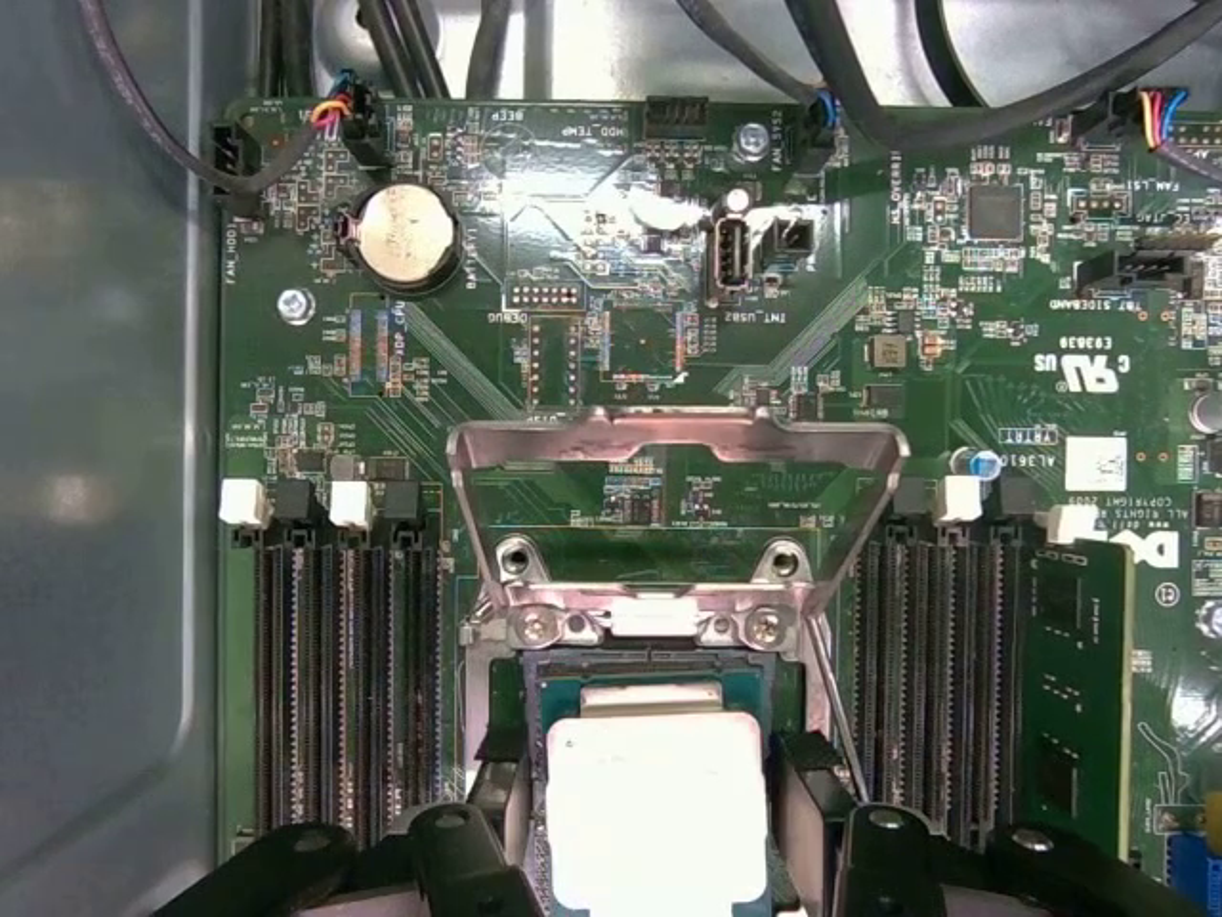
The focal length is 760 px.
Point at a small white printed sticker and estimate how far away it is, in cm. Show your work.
Position in the image: (1095, 467)
Endpoints: (1064, 464), (1127, 464)
Apparent span = 1127 - 1064 = 63 px
Real span ≈ 1.4 cm
Depth = focal length × real span / apparent span = 760 × 1.4 / 63 = 16.9 cm
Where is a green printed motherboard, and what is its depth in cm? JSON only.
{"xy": [571, 247], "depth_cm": 15.9}
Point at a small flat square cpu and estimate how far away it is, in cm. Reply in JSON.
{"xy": [650, 820], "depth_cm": 14.0}
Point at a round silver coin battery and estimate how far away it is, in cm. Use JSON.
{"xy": [400, 232], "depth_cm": 15.3}
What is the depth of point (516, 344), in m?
0.159
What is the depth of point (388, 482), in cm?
14.5
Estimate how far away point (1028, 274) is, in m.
0.160
